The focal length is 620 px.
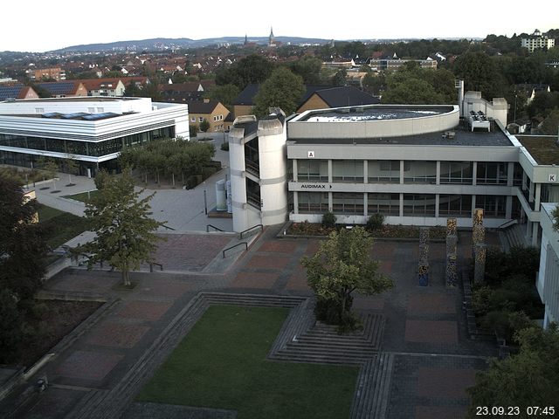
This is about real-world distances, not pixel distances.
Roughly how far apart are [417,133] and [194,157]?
22359 millimetres

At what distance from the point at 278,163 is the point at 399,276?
39.8ft

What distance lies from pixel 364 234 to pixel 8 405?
14.7 metres

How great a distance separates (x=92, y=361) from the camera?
2408 centimetres

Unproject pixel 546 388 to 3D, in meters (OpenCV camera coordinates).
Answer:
(5.22, 3.51, 12.08)

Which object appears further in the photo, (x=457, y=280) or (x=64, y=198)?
(x=64, y=198)

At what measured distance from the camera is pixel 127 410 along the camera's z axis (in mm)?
20797

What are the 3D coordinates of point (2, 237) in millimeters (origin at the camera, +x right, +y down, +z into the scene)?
(-11494, 1177, 25594)

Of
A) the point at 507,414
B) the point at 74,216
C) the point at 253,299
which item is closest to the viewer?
the point at 507,414

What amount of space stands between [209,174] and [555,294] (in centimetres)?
4168

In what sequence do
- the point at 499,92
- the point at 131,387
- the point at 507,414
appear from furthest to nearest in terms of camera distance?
the point at 499,92 > the point at 131,387 > the point at 507,414

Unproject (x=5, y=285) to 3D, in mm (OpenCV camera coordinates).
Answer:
(-10961, 3024, 24719)

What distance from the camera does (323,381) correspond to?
2208cm

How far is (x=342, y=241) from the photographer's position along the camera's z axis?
2561 centimetres

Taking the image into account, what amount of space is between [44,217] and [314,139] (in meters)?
21.3

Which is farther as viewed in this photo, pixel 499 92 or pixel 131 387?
pixel 499 92

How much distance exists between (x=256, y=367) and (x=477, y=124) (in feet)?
90.4

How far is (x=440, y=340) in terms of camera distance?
2442 cm

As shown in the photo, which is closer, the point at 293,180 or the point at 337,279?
the point at 337,279

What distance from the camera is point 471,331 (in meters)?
24.5

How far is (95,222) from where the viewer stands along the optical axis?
1182 inches

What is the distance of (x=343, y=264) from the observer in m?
24.4

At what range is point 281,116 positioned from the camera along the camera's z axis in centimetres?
4359
